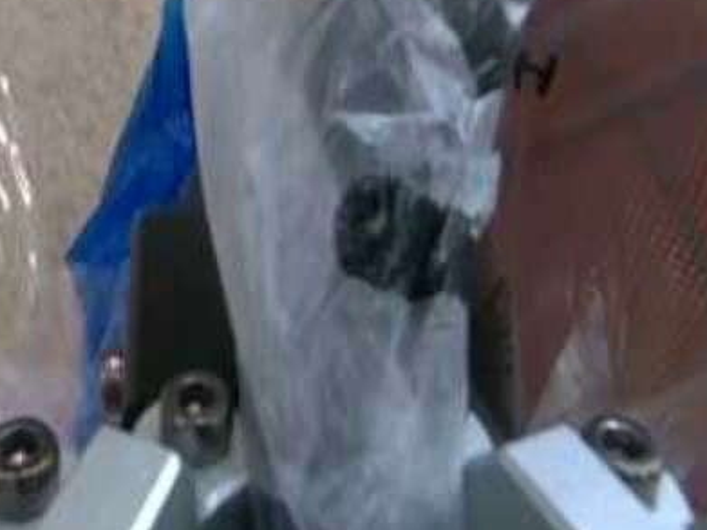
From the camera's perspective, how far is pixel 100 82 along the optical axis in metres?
0.376

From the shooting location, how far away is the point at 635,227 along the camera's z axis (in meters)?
0.235

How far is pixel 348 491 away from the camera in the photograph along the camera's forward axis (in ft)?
0.302

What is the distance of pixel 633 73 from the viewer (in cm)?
22.5

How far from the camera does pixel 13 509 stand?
0.283 ft

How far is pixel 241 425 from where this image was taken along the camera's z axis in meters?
0.099

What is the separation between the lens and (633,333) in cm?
24.2

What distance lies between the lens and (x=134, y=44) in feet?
1.280

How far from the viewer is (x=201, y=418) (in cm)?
9.6
